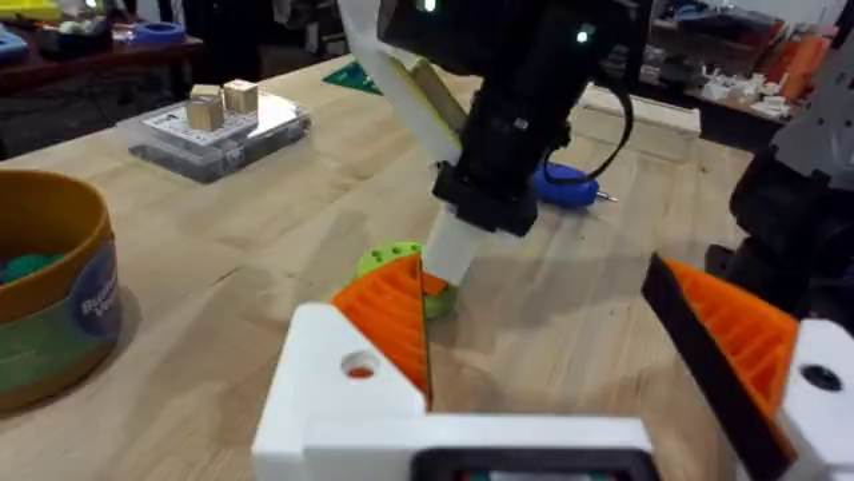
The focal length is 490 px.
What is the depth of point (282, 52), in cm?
258.1
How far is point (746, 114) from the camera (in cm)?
149.8
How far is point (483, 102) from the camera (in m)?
0.274
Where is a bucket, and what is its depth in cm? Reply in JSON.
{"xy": [48, 299], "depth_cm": 26.6}
